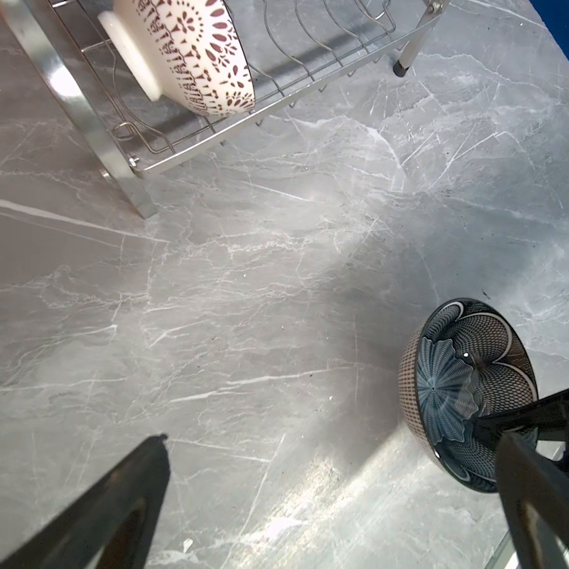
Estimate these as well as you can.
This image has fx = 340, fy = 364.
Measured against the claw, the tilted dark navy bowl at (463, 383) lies right.
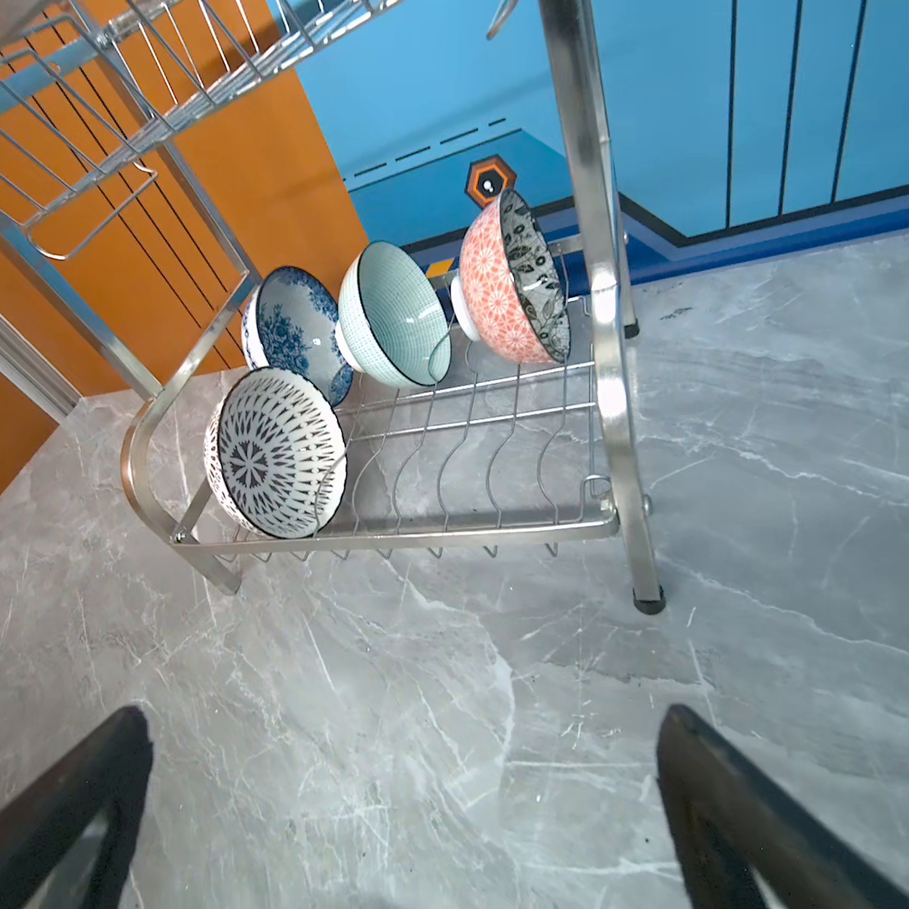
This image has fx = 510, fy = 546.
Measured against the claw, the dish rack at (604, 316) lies right.
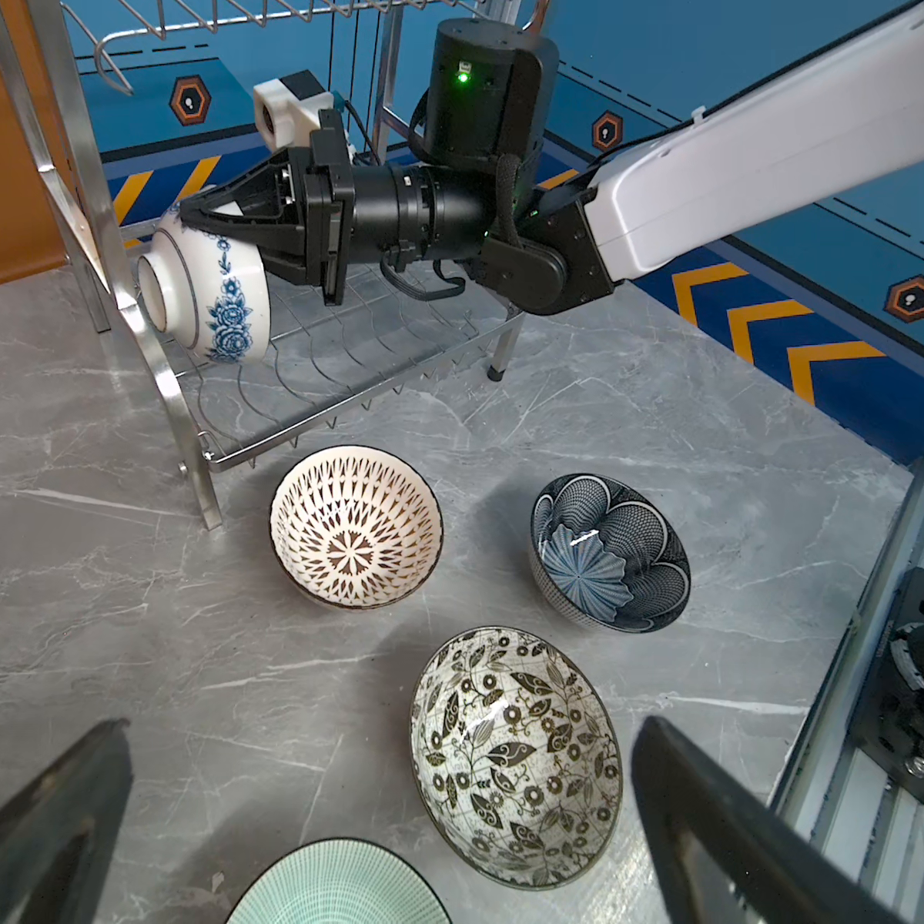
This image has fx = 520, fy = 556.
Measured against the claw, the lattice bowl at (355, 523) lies left.
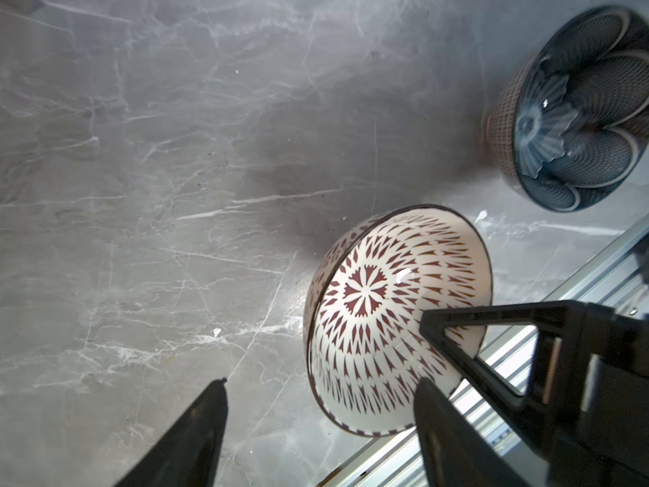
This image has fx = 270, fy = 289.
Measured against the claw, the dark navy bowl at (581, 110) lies right.
